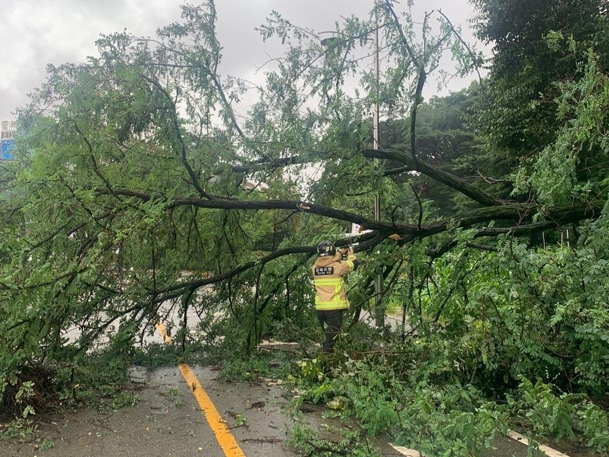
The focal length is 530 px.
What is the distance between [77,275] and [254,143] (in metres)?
2.71

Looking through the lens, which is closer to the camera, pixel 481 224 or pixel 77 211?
pixel 77 211

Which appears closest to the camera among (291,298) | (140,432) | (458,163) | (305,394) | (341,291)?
(140,432)

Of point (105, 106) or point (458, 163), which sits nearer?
point (105, 106)

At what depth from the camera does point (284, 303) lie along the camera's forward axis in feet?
26.0

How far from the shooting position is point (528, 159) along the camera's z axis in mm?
7773

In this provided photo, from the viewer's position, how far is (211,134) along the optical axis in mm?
6790

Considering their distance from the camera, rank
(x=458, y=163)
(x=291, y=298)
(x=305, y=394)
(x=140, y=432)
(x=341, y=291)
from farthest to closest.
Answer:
(x=458, y=163) > (x=291, y=298) > (x=341, y=291) > (x=305, y=394) > (x=140, y=432)

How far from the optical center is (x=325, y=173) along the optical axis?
6.80 m

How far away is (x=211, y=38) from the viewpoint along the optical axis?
243 inches

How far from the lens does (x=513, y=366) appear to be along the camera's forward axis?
206 inches

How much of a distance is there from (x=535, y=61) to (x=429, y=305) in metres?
11.9

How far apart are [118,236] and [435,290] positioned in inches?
164

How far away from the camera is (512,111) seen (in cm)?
1643

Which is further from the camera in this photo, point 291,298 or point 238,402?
point 291,298

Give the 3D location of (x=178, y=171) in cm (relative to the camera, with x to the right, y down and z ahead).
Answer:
(-158, -71, 660)

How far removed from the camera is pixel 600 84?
21.1ft

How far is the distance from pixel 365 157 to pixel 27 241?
413 cm

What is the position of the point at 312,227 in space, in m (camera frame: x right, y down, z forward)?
(0.12, -0.02, 7.98)

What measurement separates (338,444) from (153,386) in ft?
9.05

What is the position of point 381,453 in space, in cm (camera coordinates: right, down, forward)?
(58, 170, 412)

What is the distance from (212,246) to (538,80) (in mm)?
12176

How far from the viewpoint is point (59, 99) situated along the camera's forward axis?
5.96 m
